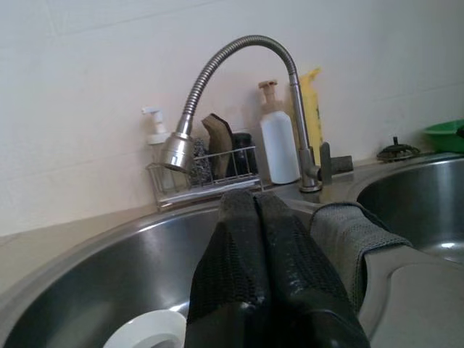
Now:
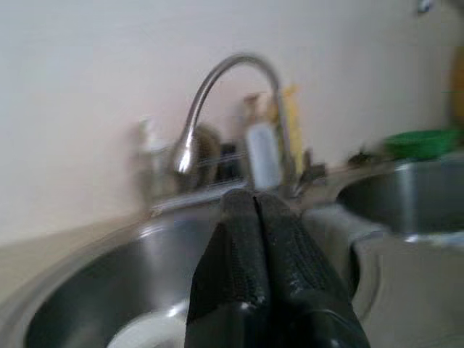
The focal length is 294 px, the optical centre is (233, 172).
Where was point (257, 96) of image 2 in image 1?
[272, 82]
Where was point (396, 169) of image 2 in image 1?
[435, 163]
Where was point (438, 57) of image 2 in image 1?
out of view
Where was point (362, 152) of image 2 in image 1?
[396, 142]
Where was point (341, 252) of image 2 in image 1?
[353, 261]
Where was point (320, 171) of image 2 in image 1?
[344, 164]
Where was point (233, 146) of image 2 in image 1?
[248, 138]
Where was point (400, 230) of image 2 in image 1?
[438, 235]
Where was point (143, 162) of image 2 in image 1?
[153, 154]
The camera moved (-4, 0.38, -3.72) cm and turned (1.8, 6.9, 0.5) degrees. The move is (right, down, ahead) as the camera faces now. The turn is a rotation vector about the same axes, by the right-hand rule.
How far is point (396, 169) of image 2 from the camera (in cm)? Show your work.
Match in image 1: (435, 163)
Lens distortion: small
Without the rotation = (435, 163) rotated by (-1.8, -6.9, -0.5) degrees = (387, 171)
Disparity in x = 387 - 396 = -9 px, too small to triangulate
Depth by eye: about 59.9 cm
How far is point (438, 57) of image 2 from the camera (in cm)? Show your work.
Match in image 1: out of view, so can't triangulate
Depth by eye: about 79.6 cm
